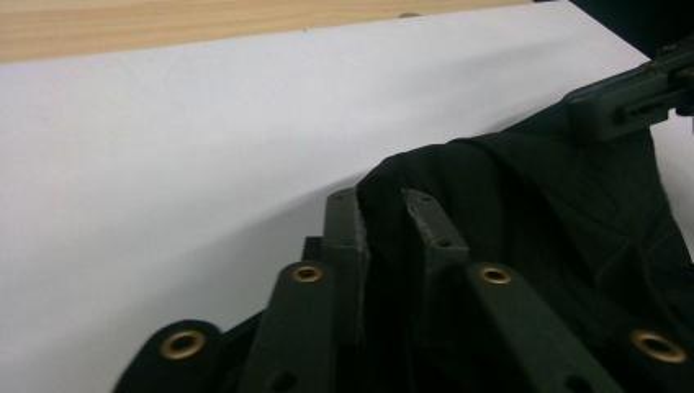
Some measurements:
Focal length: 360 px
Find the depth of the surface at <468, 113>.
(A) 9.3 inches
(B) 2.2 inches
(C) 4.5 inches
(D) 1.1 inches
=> A
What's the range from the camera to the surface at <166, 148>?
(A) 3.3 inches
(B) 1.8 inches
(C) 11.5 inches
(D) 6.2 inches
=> D
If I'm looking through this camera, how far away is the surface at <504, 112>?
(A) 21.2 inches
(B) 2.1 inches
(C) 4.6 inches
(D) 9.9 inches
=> D
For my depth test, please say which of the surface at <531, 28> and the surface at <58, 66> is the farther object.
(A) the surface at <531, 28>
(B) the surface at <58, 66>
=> A
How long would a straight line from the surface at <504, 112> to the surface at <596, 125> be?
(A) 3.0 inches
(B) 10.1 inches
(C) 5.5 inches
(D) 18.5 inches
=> A
